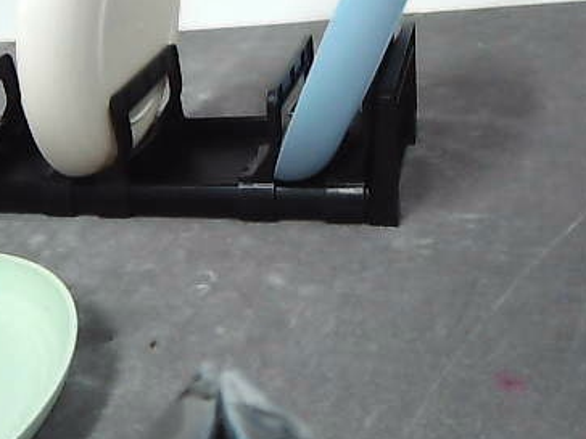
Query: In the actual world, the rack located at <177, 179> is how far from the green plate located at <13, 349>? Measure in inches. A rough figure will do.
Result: 7 inches
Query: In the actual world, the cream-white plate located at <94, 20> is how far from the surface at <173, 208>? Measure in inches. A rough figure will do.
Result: 5 inches
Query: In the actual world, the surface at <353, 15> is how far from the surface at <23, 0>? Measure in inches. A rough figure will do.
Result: 7 inches
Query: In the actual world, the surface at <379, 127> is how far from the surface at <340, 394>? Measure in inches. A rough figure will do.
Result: 6 inches
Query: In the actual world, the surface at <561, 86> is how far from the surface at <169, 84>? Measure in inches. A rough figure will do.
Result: 11 inches
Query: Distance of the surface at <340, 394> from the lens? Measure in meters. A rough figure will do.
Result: 0.30 meters
